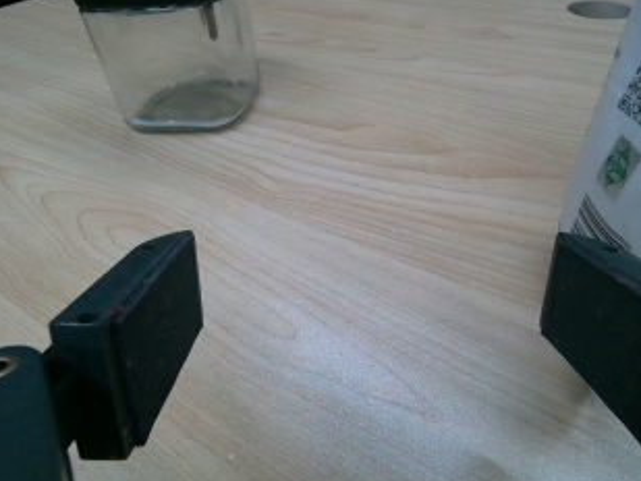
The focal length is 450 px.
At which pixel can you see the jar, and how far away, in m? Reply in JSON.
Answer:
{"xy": [175, 63], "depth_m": 0.222}

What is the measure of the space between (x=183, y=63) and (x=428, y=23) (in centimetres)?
21.9

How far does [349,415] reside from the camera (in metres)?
0.13

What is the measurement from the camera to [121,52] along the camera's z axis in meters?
0.22

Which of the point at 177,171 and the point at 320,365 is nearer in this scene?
the point at 320,365

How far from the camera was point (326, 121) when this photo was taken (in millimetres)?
252

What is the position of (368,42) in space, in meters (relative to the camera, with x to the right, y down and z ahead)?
(0.036, -0.148, 0.335)

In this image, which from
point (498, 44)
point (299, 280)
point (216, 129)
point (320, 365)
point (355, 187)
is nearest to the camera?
point (320, 365)

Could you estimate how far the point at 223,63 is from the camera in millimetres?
231

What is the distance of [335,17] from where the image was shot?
0.38m

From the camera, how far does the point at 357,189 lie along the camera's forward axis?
0.666 ft

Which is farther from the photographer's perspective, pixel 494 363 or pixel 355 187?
pixel 355 187

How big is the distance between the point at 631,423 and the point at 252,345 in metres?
0.10

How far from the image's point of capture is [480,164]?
0.688ft

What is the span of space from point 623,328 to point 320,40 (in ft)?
1.07

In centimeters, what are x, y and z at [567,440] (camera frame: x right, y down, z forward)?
(6.5, 5.3, 11.6)

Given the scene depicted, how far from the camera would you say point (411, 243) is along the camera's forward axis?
6.89 inches

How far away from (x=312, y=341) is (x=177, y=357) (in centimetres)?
6.6
